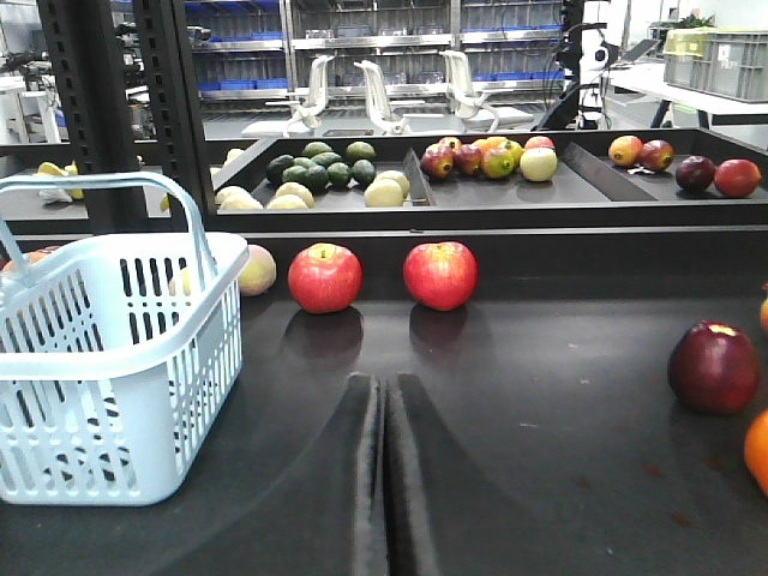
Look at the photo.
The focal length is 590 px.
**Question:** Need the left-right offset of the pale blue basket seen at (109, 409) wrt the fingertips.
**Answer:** left by 194 mm

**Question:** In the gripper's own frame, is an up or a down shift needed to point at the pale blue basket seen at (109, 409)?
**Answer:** down

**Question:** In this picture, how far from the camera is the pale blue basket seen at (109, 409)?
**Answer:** 437 mm

